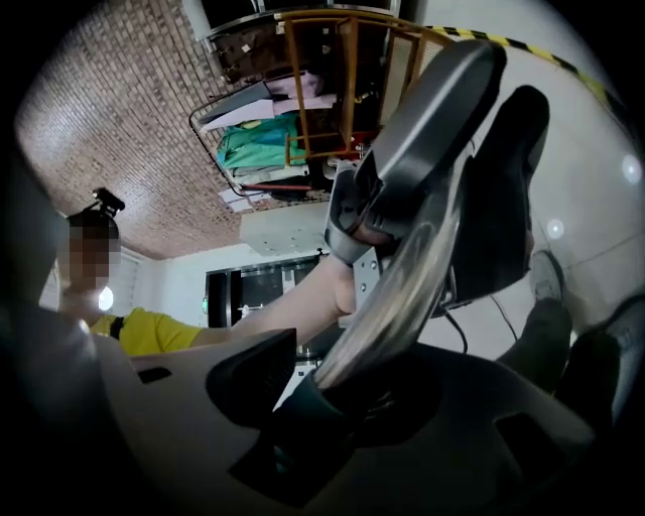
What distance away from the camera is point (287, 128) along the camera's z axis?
0.92m

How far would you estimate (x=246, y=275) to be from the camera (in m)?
3.05

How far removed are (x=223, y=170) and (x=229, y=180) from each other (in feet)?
0.49

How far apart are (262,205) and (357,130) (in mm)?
1723

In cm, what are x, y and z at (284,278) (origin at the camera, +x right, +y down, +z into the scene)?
(-80.2, 46.5, 302.5)

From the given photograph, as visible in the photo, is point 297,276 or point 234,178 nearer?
point 234,178

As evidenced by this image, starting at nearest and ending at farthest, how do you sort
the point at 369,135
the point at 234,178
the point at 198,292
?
the point at 369,135, the point at 234,178, the point at 198,292

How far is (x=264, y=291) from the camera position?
2.96 meters

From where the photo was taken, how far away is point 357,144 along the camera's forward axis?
3.338ft

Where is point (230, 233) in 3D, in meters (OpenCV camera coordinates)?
(-1.818, -0.439, 2.665)

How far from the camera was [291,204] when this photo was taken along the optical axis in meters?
2.23

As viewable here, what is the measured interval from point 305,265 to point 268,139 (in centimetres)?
239.3

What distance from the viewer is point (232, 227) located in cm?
250.2

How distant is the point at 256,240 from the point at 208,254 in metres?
1.88

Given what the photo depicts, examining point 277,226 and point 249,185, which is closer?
point 249,185

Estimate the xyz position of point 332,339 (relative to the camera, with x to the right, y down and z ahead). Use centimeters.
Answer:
(14.7, 152.4, 257.6)

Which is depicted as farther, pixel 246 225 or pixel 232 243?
pixel 232 243

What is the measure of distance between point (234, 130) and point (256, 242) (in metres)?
1.66

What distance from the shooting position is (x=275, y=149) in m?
0.95

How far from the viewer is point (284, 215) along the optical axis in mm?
2209

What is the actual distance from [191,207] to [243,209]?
80.4 cm

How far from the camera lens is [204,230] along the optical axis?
2383 millimetres

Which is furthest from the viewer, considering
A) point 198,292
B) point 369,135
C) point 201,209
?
point 198,292
